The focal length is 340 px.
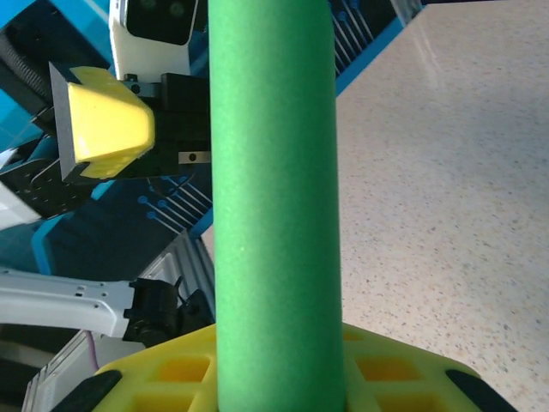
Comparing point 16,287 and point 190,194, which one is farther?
point 190,194

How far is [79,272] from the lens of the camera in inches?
29.94

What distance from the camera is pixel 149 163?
223mm

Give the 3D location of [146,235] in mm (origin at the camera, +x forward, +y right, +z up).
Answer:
(786, -304, -61)

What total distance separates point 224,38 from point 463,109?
0.55 meters

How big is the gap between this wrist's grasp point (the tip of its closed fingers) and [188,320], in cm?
48.1

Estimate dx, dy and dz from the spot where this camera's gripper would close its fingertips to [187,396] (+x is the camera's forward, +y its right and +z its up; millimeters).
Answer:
(-35, -17, 2)

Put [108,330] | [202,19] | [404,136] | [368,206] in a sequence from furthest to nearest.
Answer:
[404,136], [368,206], [108,330], [202,19]

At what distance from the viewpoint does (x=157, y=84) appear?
22.3 centimetres

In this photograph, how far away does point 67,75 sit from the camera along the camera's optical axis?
0.15 meters

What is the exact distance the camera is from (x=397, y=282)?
0.41 metres

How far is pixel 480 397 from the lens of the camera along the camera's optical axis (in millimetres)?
55

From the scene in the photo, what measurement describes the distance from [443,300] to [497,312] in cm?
5.1

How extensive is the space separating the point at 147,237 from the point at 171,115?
0.62m

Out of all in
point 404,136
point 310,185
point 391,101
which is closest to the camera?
point 310,185

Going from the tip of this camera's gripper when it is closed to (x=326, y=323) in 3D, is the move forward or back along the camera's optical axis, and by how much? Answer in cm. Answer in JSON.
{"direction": "back", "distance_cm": 4.2}

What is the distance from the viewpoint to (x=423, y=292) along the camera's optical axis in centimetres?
38.4

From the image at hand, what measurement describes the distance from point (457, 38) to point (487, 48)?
0.260ft

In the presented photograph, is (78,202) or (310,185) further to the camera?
(78,202)

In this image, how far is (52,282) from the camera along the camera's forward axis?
42.2 centimetres

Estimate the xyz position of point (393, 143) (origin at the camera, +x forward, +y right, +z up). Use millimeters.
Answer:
(547, 192, 107)

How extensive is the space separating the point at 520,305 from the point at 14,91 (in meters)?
0.47

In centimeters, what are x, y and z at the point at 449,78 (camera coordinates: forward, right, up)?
(55.1, 28.8, 21.7)

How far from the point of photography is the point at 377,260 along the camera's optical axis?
1.455 ft

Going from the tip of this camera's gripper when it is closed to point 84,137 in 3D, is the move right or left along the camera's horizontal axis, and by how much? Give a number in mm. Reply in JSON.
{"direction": "left", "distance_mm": 84}

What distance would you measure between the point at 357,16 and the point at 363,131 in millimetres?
328

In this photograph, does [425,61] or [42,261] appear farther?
[42,261]
